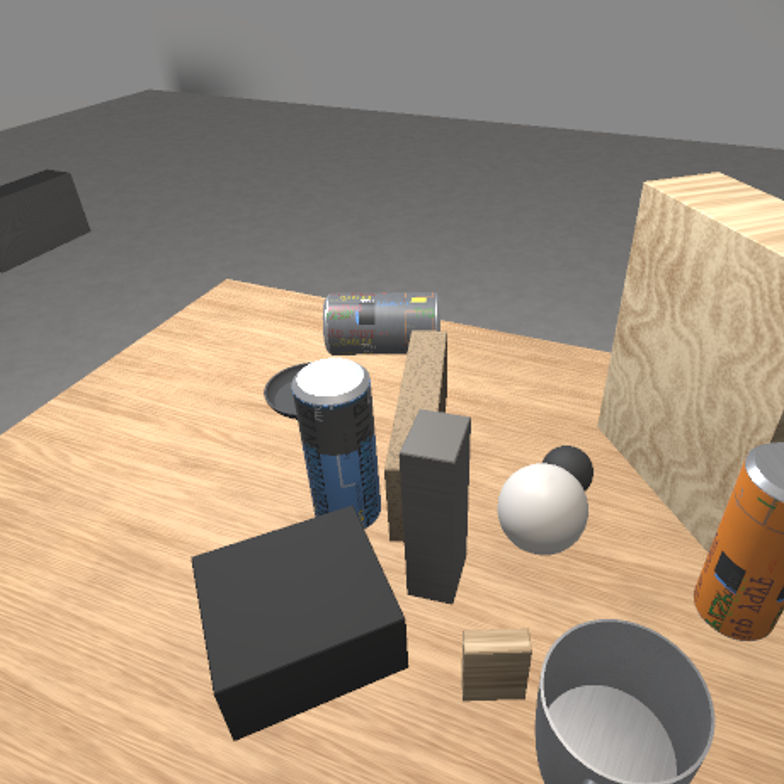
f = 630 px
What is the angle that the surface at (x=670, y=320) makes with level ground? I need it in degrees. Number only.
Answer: 90
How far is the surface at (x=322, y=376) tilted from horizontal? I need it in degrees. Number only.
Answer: 0
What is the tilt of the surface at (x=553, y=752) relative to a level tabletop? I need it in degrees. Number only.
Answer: 89
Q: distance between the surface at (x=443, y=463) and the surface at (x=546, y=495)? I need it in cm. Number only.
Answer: 10.9
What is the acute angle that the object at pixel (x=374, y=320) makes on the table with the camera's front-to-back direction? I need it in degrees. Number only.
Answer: 86
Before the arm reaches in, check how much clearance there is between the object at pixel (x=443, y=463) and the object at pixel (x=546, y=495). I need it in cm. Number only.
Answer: 2.6
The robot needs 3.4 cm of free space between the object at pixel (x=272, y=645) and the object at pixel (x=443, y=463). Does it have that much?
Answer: No
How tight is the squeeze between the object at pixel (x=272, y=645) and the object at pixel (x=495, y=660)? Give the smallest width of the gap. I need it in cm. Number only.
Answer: 3.4
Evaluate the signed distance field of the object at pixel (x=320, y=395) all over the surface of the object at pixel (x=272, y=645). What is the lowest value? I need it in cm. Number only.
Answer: 1.8
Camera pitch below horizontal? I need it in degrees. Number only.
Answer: 36
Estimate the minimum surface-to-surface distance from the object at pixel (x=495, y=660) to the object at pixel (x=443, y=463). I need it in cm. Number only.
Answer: 5.3
